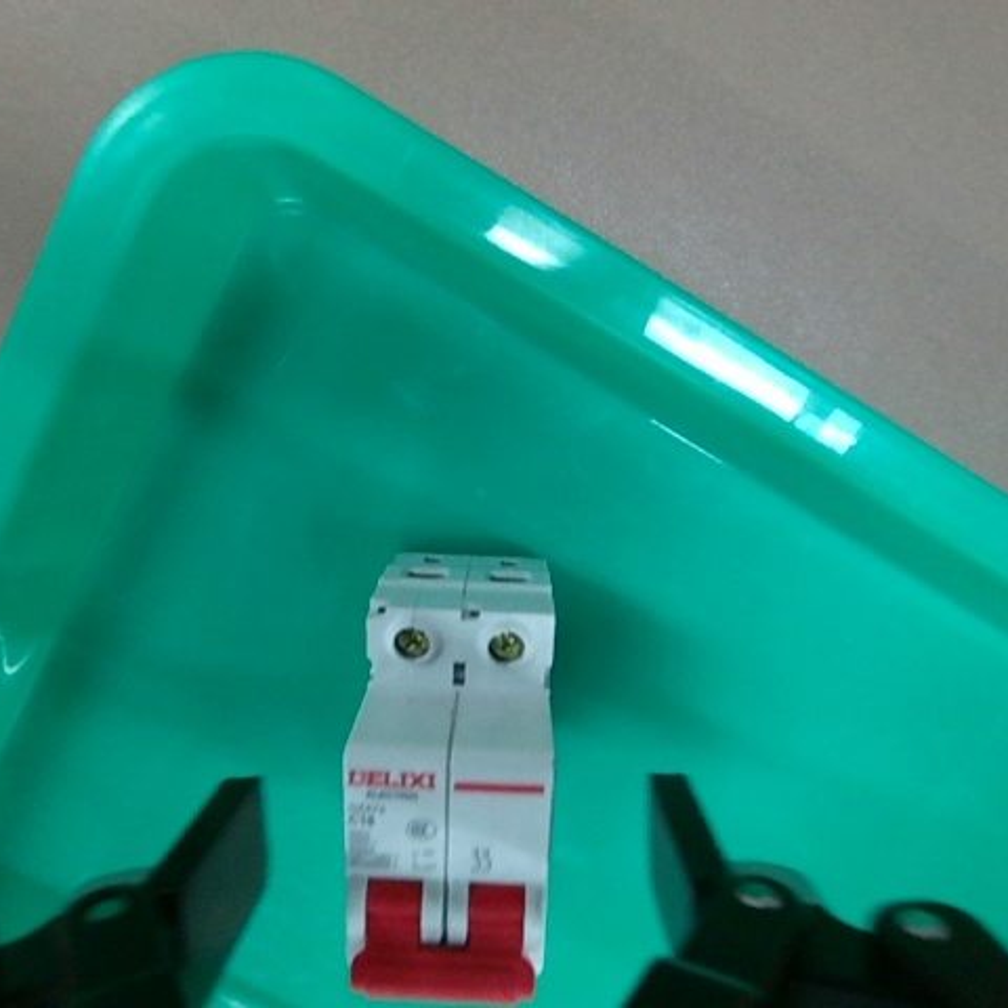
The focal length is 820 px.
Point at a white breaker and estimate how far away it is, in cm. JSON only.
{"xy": [456, 759], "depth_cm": 13.2}
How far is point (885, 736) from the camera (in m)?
0.200
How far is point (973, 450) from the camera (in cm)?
18.5
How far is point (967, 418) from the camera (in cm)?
18.4
